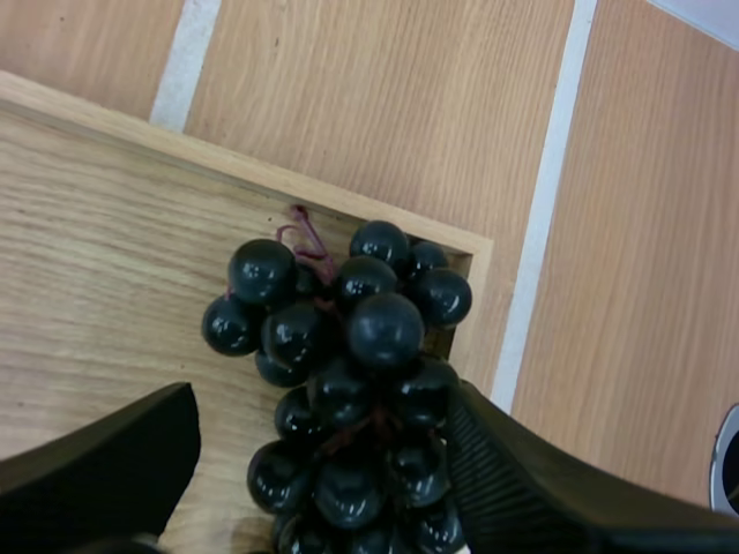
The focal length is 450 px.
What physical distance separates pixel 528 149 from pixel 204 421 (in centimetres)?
18.0

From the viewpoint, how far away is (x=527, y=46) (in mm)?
207

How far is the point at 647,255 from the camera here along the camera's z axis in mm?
227

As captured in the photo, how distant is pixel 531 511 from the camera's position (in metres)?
0.066

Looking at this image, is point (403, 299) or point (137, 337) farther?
point (137, 337)

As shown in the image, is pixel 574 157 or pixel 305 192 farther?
pixel 574 157

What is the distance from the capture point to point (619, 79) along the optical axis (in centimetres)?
22.2

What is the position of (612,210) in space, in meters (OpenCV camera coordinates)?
(0.119, -0.035, 0.221)

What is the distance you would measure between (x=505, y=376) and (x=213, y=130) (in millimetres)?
162

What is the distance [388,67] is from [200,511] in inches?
7.45

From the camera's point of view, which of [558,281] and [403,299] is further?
[558,281]

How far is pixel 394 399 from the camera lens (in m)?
0.124

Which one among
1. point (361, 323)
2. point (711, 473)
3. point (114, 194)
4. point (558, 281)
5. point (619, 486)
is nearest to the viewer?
point (619, 486)

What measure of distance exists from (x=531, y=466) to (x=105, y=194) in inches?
6.03

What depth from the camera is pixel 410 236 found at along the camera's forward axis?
16.9cm

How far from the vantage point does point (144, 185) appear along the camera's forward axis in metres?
0.155

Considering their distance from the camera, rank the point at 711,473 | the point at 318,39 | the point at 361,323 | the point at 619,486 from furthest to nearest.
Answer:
the point at 711,473, the point at 318,39, the point at 361,323, the point at 619,486

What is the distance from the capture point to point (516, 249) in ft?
0.675

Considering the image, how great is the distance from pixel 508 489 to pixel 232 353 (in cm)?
9.4

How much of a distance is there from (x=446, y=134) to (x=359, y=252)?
0.266 feet

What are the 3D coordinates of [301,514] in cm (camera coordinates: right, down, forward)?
(-2.2, 7.2, 13.8)

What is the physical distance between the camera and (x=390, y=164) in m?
0.189

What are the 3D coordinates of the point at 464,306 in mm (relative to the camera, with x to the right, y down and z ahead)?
(30, 8, 148)
